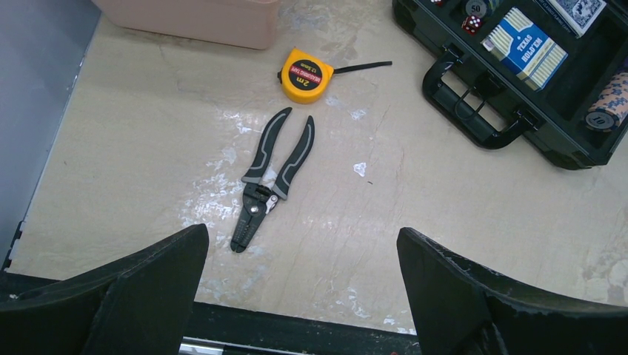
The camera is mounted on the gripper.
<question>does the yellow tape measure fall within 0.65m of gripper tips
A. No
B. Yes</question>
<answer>B. Yes</answer>
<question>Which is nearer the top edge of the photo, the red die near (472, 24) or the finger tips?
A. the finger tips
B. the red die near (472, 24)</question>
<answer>B. the red die near (472, 24)</answer>
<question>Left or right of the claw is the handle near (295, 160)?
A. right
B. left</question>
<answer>B. left</answer>
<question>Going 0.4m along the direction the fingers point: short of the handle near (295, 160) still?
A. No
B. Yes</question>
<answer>A. No</answer>
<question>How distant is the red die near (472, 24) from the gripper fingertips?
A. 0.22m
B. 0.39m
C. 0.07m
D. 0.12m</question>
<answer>B. 0.39m</answer>
